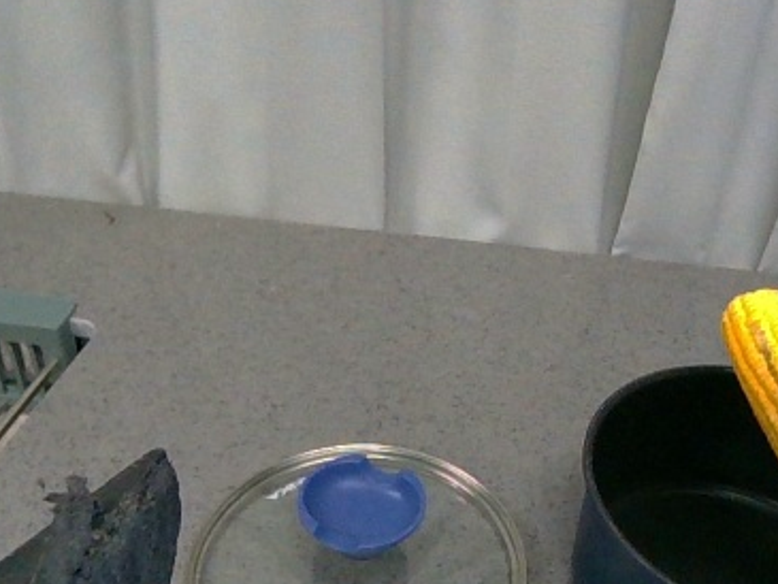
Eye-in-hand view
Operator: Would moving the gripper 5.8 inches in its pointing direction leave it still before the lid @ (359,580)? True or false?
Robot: true
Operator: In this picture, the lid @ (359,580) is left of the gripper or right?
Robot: Going by the photo, left.
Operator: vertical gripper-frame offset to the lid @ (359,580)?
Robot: Offset is 10 inches down.
